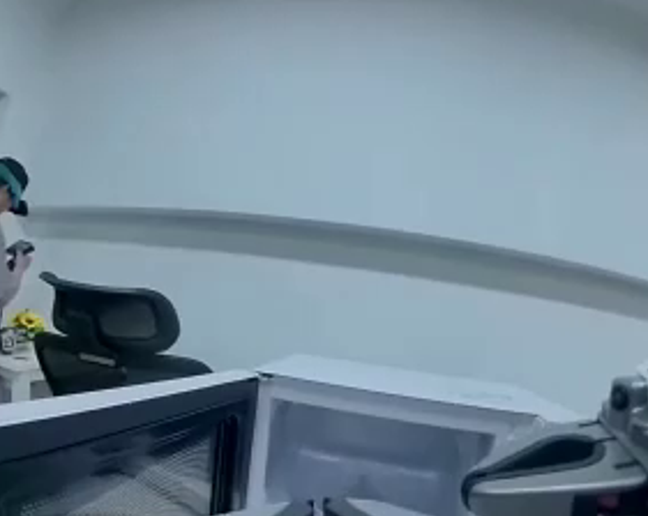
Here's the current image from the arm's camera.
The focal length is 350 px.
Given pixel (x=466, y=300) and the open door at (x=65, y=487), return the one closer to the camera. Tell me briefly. The open door at (x=65, y=487), I think.
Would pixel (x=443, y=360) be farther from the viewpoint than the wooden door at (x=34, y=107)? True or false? I can't spot any wooden door.
